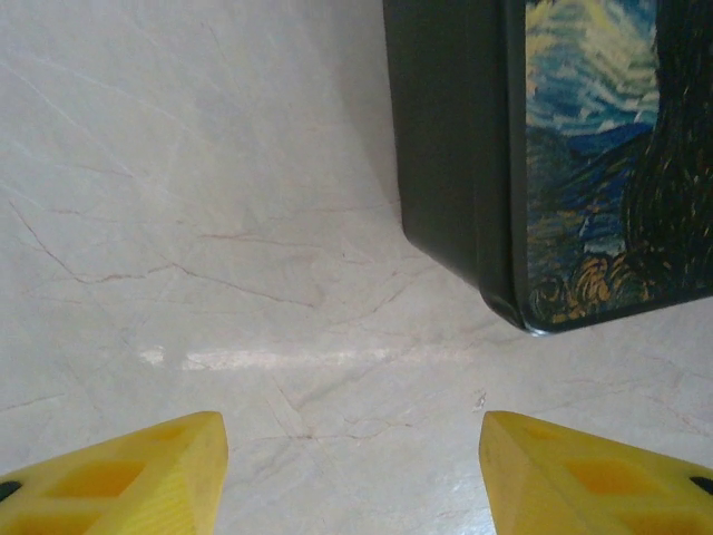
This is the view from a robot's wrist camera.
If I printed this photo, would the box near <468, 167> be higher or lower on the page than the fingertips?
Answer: Higher
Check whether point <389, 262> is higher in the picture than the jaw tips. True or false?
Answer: True
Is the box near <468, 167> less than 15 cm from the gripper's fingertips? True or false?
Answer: True
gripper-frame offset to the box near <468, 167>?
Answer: 3.1 cm right, 4.5 cm up, 4.9 cm forward
